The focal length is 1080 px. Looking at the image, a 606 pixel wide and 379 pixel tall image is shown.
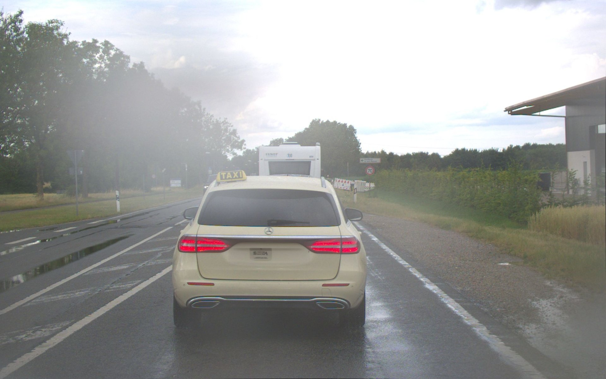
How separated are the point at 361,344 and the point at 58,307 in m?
4.29

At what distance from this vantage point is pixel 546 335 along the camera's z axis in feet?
34.0

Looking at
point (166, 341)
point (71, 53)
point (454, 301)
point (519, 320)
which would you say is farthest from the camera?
point (71, 53)

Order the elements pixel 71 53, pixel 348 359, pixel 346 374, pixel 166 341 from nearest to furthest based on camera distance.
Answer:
pixel 346 374
pixel 348 359
pixel 166 341
pixel 71 53

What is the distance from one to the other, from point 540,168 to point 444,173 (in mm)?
23146

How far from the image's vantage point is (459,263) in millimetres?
19192

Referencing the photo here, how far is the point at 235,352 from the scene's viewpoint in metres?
9.12

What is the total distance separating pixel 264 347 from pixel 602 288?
682 centimetres

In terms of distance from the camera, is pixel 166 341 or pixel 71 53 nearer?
pixel 166 341

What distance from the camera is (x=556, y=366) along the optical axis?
8.48m

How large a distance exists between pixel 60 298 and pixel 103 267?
456cm

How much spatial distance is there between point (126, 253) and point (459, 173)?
34.2m

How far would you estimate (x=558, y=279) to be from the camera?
16214 millimetres

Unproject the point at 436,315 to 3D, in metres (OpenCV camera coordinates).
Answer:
(1.44, 1.37, 11.47)

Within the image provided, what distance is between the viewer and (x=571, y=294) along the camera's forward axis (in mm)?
14048

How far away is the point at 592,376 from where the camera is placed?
8.28m

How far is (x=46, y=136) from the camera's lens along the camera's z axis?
75632 millimetres

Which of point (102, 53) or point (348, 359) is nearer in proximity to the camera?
point (348, 359)

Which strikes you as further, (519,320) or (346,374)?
(519,320)

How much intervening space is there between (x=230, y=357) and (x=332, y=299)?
1003 mm

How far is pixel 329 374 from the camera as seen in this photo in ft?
26.7

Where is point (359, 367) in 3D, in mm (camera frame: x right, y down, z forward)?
(481, 1494, 8976)

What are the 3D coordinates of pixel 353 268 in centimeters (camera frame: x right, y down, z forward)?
(45, 71, 939)
